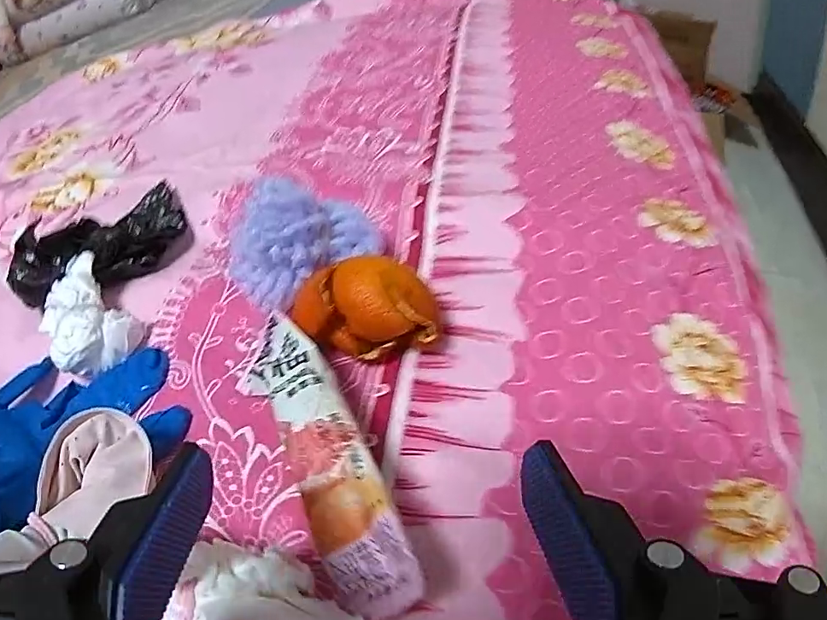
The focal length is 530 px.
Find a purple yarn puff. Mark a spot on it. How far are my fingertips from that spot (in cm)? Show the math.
Where the fingertips would meet: pixel (374, 455), depth ~ 12.9 cm
Purple yarn puff: pixel (299, 235), depth ~ 22.8 cm
Ahead = object depth - fingertip depth = 22.8 - 12.9 = 9.9 cm
Right of the fingertips ~ -3.2 cm
Down from the fingertips ~ -7.0 cm
Distance = sqrt(ahead**2 + right**2 + down**2) = sqrt(9.9**2 + (-3.2)**2 + (-7.0)**2) = 12.5 cm
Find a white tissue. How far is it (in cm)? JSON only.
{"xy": [273, 610], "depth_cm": 12.8}
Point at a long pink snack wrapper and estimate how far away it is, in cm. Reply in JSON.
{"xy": [342, 483], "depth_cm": 15.6}
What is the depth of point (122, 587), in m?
0.068
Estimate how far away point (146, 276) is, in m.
0.293
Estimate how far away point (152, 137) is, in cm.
42.8
